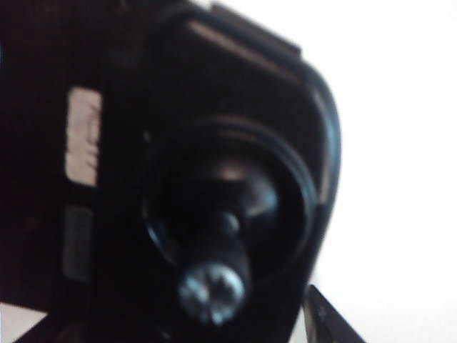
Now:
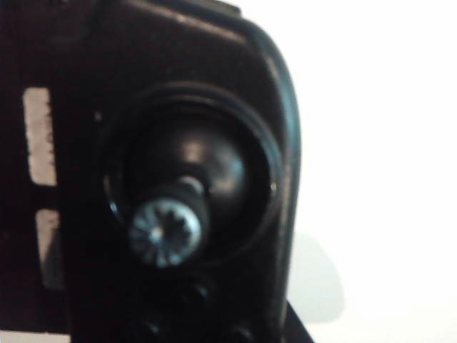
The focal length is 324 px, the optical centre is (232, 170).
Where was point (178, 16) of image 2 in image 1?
moved
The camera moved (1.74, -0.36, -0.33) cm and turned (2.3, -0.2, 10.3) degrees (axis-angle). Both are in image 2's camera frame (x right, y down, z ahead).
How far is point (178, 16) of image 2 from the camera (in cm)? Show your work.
Match in image 1: it moved, so can't triangulate
Depth ≈ 5.3 cm
